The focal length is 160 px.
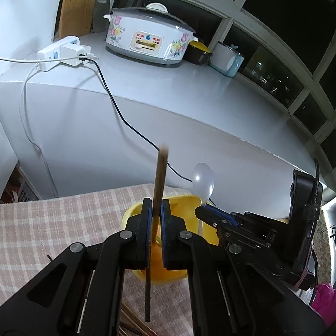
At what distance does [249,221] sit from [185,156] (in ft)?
0.709

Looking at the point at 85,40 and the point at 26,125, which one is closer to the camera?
the point at 26,125

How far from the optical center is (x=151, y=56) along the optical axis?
34.7 cm

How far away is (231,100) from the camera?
448 mm

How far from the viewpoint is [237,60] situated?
1.951ft

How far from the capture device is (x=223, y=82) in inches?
22.32

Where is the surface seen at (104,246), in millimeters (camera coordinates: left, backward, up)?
(30, -66, -39)

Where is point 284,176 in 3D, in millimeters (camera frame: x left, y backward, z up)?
(-408, -445, -34)

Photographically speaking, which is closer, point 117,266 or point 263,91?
point 117,266

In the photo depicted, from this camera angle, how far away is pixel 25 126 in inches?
10.74

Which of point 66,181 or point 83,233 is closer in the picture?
point 83,233

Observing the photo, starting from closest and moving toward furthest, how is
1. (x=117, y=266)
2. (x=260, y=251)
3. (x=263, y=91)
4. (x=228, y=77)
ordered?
(x=117, y=266) < (x=260, y=251) < (x=228, y=77) < (x=263, y=91)

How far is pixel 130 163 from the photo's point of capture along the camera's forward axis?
0.398 m

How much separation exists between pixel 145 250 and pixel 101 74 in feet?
1.040

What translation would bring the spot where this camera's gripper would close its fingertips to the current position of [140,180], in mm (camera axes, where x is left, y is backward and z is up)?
(69, -327, -6)

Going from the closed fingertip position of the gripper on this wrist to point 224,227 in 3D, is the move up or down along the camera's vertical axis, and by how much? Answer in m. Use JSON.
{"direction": "down", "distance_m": 0.034}

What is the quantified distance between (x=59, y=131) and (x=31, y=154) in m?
0.186

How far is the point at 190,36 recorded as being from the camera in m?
0.348

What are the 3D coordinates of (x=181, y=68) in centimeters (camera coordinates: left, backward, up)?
(-5.1, -46.3, 33.5)

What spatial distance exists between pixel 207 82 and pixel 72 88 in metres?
0.418

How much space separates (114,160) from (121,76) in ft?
0.668

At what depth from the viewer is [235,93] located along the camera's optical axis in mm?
526

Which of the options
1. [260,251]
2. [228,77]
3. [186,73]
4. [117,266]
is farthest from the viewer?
[228,77]

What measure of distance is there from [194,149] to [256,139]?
0.566ft

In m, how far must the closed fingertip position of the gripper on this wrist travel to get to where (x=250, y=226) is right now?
0.138

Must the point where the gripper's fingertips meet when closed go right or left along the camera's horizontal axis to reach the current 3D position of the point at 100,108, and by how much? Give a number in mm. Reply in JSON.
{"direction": "left", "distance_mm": 112}

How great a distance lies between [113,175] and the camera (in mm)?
441
